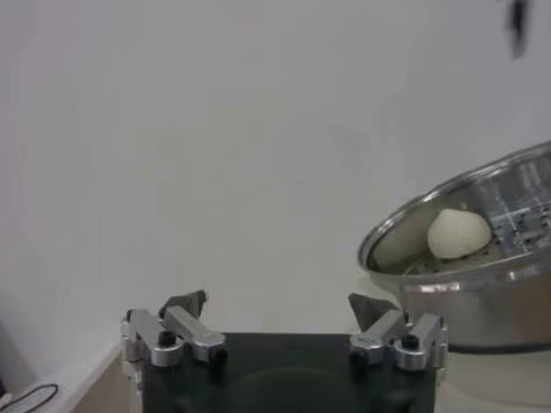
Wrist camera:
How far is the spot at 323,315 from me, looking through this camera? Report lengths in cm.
71.6 centimeters.
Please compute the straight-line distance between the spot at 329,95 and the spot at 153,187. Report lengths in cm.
37.0 centimeters.
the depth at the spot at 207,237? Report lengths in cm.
70.6 centimeters.
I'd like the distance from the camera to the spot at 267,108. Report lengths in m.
0.675 meters.
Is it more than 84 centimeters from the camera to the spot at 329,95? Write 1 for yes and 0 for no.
0
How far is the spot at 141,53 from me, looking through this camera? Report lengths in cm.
67.7 centimeters.
